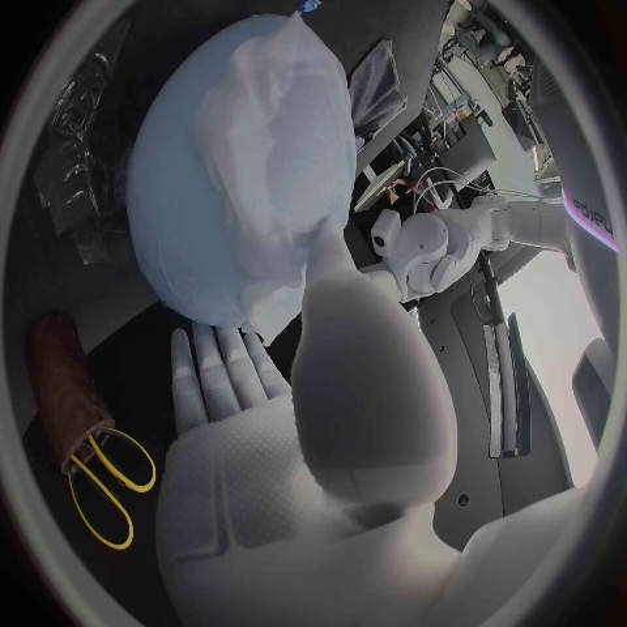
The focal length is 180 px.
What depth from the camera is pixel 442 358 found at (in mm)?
1840

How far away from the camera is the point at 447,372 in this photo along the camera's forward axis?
1.682 metres
